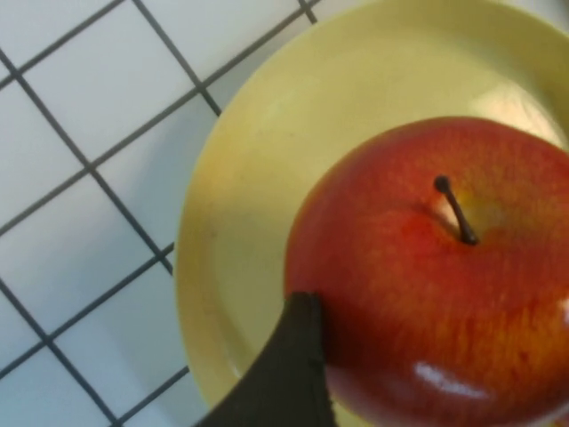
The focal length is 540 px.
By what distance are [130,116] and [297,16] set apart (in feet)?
0.240

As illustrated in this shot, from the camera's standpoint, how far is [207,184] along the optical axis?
193mm

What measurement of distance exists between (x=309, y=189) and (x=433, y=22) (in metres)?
0.075

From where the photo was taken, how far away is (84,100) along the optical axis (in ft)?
0.653

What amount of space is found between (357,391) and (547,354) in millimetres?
33

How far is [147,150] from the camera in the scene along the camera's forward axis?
0.660 ft

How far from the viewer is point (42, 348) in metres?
0.201

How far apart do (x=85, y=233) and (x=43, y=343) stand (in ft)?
0.143

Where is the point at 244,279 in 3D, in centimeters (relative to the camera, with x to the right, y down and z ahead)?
(-1.4, 2.3, 20.5)

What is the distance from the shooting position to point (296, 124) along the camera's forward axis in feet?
0.671

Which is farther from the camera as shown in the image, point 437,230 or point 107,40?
point 107,40

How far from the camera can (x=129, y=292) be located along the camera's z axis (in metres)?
0.204

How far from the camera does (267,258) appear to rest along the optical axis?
0.206m

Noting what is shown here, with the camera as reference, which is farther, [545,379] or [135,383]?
[135,383]

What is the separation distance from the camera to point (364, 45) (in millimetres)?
202

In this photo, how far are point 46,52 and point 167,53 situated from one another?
0.141 feet

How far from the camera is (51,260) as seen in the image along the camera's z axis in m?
0.200

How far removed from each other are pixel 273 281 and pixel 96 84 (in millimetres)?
99

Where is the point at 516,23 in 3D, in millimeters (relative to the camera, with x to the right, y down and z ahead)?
(84, -71, 194)

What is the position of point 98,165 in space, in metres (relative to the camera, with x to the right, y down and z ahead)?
(-0.068, -0.021, 0.201)

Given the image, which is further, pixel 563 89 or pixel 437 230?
pixel 563 89
